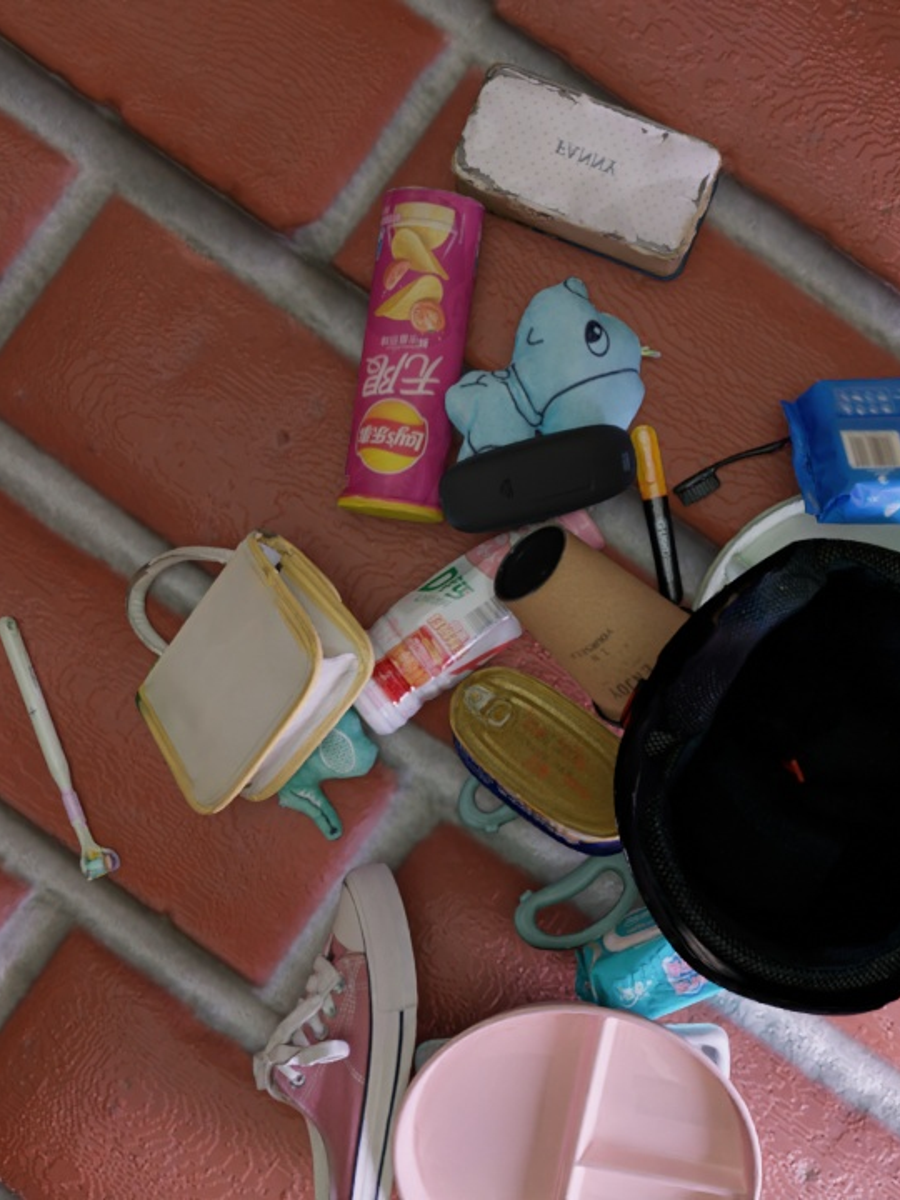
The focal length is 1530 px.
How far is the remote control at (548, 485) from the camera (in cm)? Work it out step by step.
Opposite edges: (440, 506), (634, 454)
Physical span across the line of sight ~ 12.7 cm
Apparent span = sqrt((634 - 440)**2 + (506 - 454)**2) = 201 px
Depth = focal length * physical span / apparent span = 1530 * 12.7 / 201 = 96.7 cm
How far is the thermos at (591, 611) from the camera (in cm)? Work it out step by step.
Opposite edges: (502, 560), (651, 669)
Physical span across the line of sight ~ 11.7 cm
Apparent span = sqrt((651 - 502)**2 + (669 - 560)**2) = 185 px
Depth = focal length * physical span / apparent span = 1530 * 11.7 / 185 = 96.8 cm
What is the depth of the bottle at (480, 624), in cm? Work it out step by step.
Opposite edges: (354, 704), (594, 522)
Physical span across the line of sight ~ 19.9 cm
Apparent span = sqrt((594 - 354)**2 + (704 - 522)**2) = 301 px
Depth = focal length * physical span / apparent span = 1530 * 19.9 / 301 = 101.2 cm
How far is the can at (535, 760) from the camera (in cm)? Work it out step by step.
Opposite edges: (448, 716), (617, 827)
Physical span across the line of sight ~ 13.2 cm
Apparent span = sqrt((617 - 448)**2 + (827 - 716)**2) = 202 px
Depth = focal length * physical span / apparent span = 1530 * 13.2 / 202 = 100.0 cm
